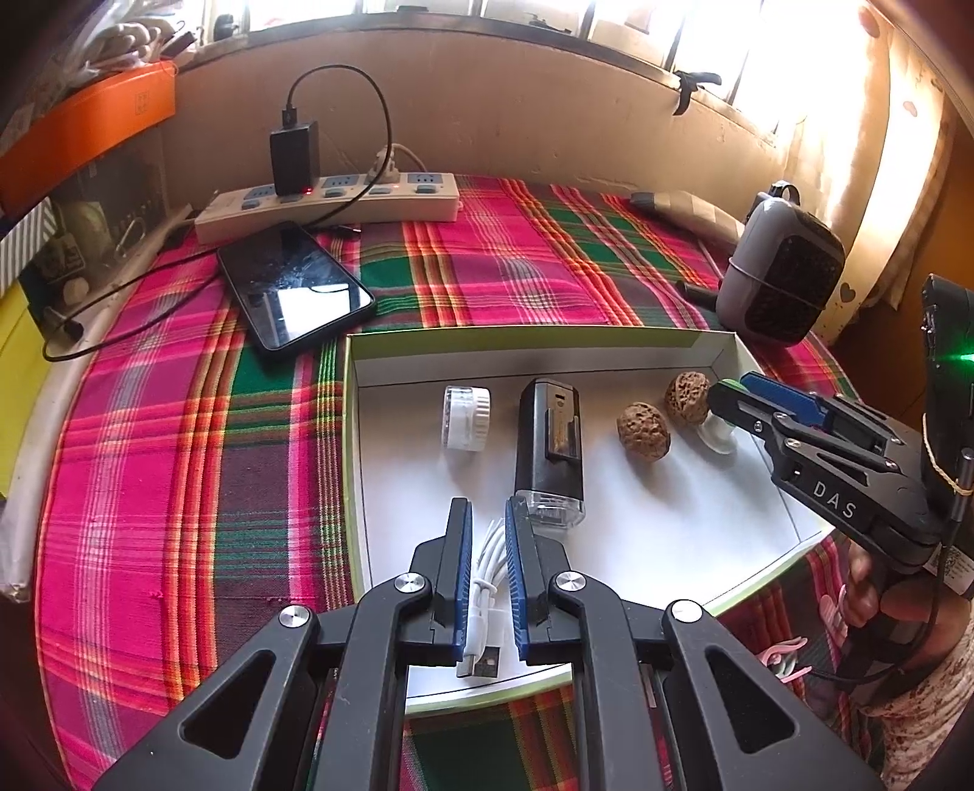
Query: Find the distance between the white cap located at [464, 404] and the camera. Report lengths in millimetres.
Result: 151 mm
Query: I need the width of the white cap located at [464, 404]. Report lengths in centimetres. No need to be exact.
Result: 2 cm
